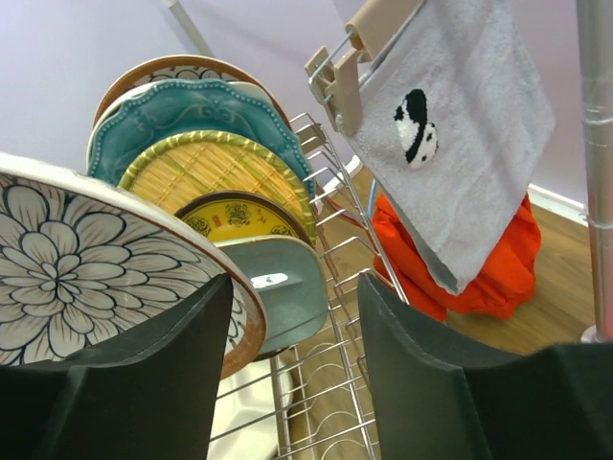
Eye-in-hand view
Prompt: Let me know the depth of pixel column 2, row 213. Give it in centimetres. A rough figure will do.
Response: 15

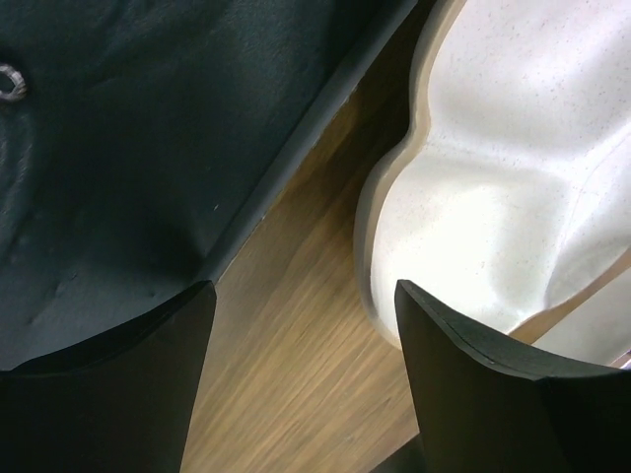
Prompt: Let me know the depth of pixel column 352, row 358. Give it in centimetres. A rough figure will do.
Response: 23

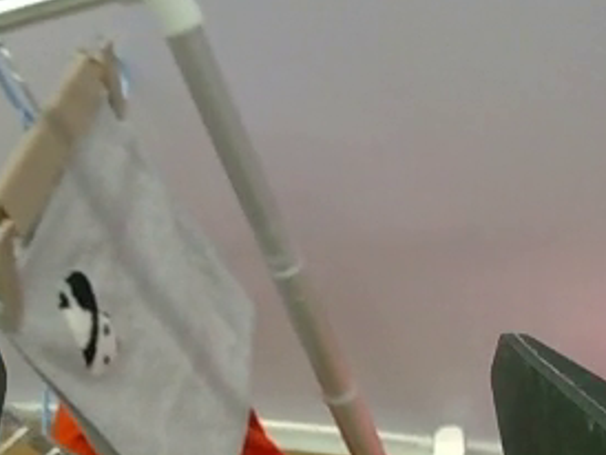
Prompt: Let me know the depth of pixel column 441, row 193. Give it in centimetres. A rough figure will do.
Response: 71

